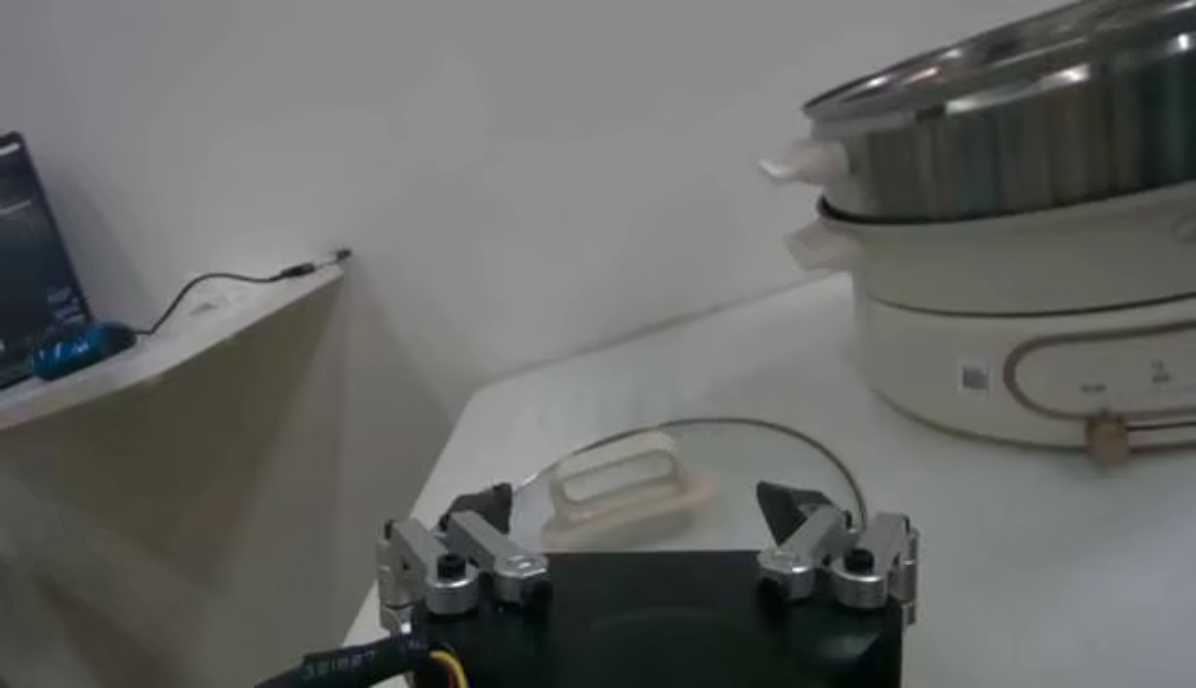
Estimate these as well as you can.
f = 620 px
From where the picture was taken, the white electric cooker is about thirty centimetres away.
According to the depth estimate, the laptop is seventy-four centimetres from the camera.
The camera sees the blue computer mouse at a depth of fifty-three centimetres.
